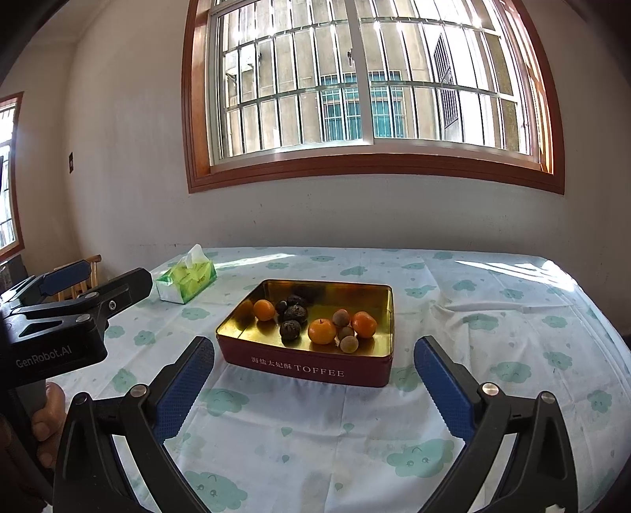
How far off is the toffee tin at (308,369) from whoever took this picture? About 0.275 meters
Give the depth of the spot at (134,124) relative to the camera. About 0.894 meters
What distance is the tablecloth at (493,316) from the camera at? About 0.345 meters
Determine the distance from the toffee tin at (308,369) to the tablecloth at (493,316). About 0.338 meters
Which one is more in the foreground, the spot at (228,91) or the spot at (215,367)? The spot at (215,367)
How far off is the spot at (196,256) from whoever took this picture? About 0.517 meters
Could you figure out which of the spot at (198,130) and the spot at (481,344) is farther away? The spot at (198,130)
